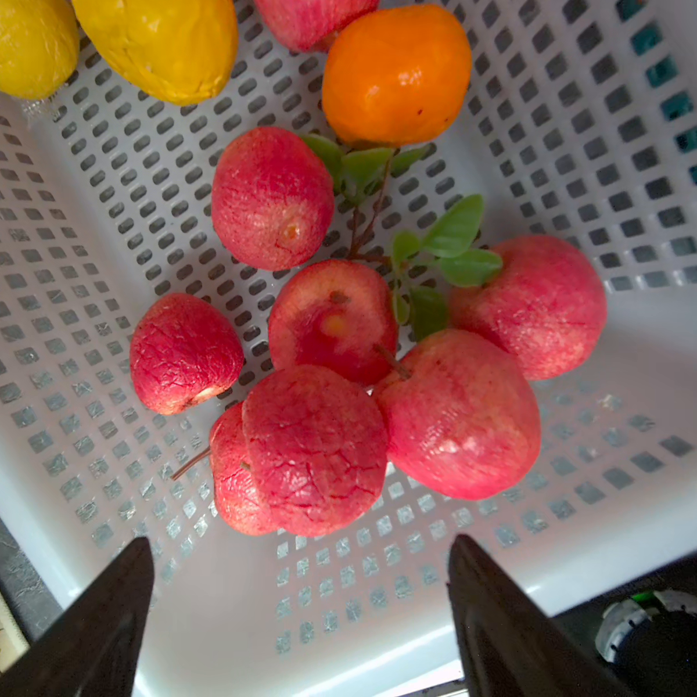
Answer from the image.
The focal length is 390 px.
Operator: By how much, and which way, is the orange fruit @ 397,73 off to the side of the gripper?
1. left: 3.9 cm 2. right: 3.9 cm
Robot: 2.
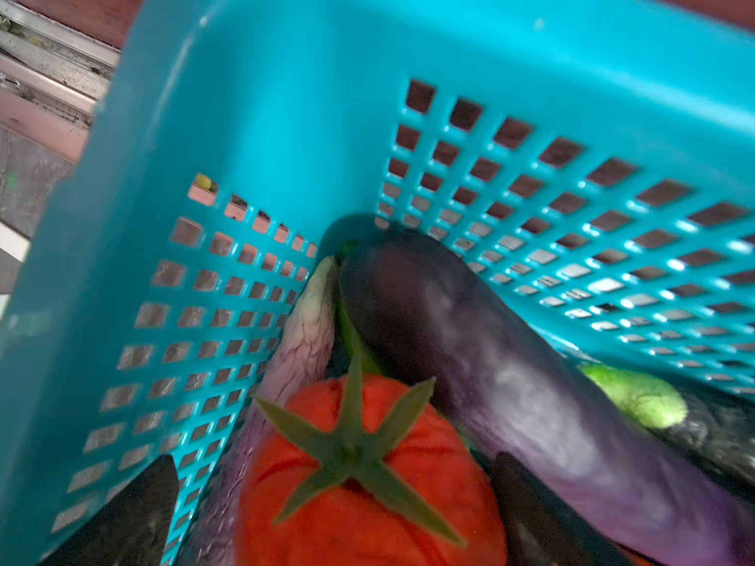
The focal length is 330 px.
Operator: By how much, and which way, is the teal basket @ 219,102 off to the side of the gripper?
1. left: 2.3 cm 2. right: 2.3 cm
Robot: 1.
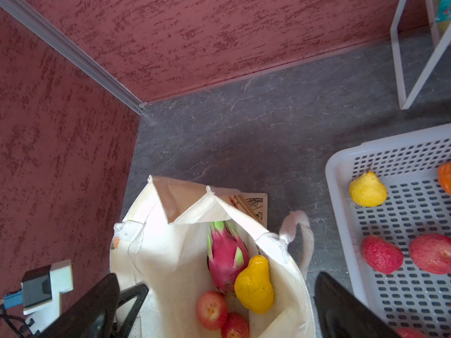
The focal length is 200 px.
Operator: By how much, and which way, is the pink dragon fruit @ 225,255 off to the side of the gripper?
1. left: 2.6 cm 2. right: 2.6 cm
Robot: 2.
